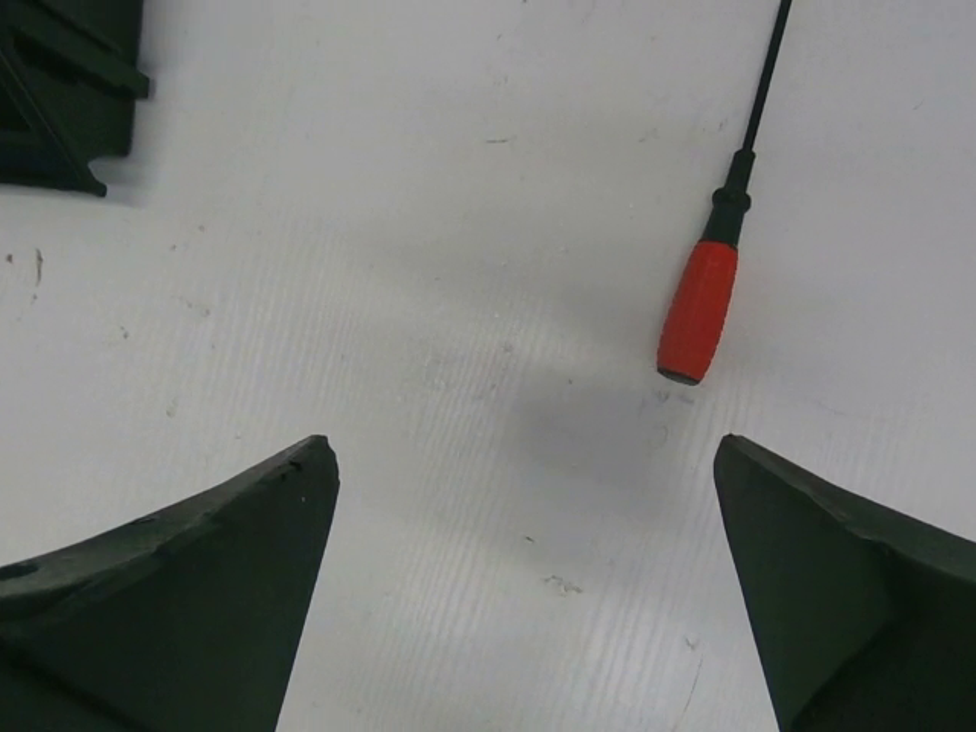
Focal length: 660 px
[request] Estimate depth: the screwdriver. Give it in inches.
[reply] 10.2 inches
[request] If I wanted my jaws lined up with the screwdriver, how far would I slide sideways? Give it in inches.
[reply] right 2.6 inches
